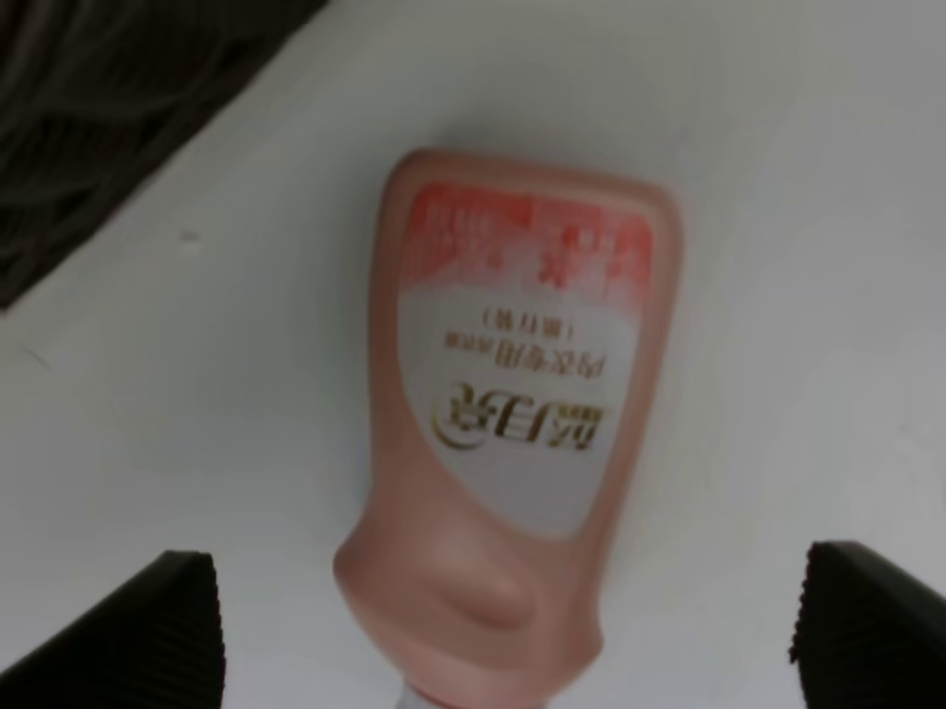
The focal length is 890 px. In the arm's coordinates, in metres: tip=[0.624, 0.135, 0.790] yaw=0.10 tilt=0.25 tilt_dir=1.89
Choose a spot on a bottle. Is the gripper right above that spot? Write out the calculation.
Bottle: pixel (523, 279)
Going straight down, the gripper lands at: (509, 512)
Offset right in the picture ≈ 0.003 m
Offset up in the picture ≈ 0.039 m
Picture right, in the arm's axes = (cos(yaw), sin(yaw)) = (cos(0.10), sin(0.10)) = (0.995, 0.100)
Picture up, in the arm's axes = (-sin(yaw), cos(yaw)) = (-0.100, 0.995)
Move = offset right × picture right + offset up × picture up = 0.003 × (0.995, 0.100) + 0.039 × (-0.100, 0.995) = (-0.001, 0.039) m
New position = tip + move = (0.624, 0.135) + (-0.001, 0.039) = (0.623, 0.174) m
Distance to move = √((-0.001)² + 0.039²) = 0.039 m
Lined up (within 0.02 m)? 0.039 ≥ 0.02, so no
